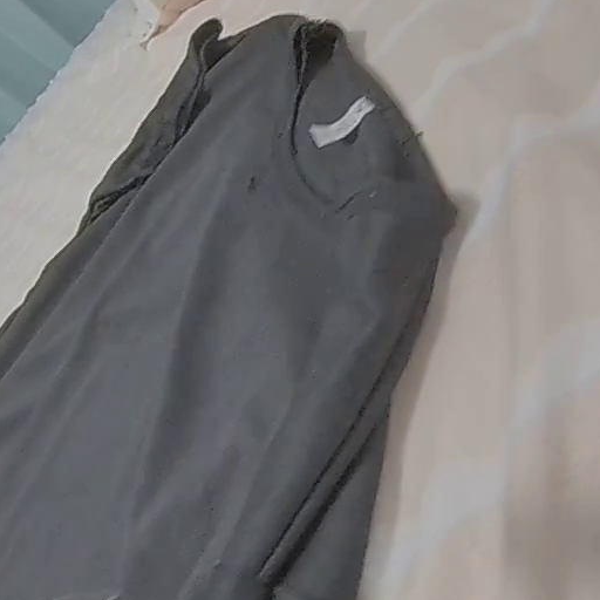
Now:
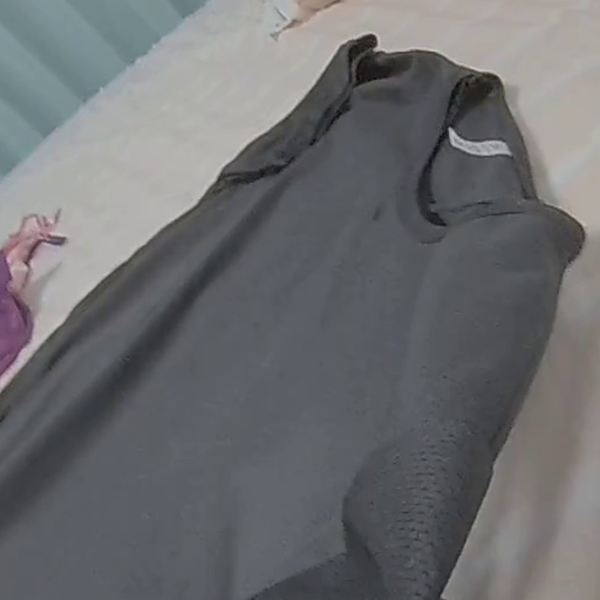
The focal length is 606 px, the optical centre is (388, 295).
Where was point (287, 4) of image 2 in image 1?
[151, 11]
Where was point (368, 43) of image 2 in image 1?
[213, 28]
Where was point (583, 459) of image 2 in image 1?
[445, 460]
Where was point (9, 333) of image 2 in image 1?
out of view
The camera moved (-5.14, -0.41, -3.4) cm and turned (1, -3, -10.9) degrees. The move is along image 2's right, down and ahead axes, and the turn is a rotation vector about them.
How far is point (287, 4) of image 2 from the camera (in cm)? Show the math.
Match in image 1: (151, 11)
Lens distortion: too large to triangulate
Estimated depth ≈ 66.3 cm
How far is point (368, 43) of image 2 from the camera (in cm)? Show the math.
Match in image 1: (213, 28)
Lens distortion: too large to triangulate
Estimated depth ≈ 46.7 cm
